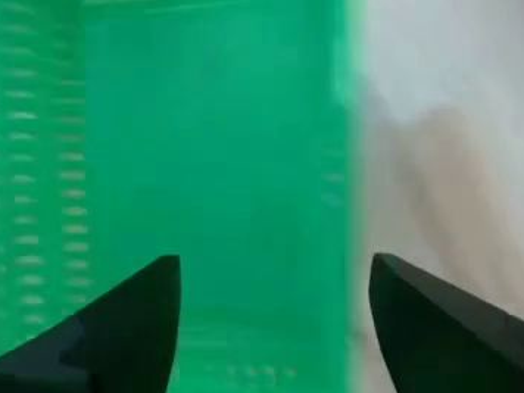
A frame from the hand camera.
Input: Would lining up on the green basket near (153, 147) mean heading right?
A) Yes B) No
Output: B
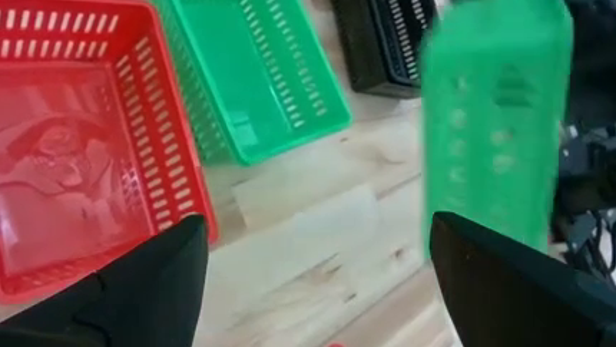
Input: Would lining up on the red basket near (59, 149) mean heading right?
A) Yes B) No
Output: B
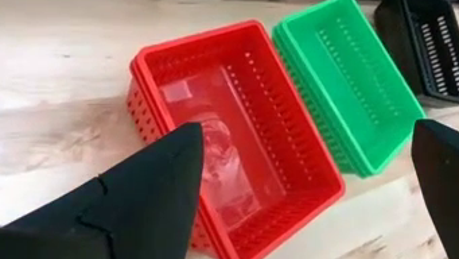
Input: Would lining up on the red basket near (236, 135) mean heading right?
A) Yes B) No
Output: B
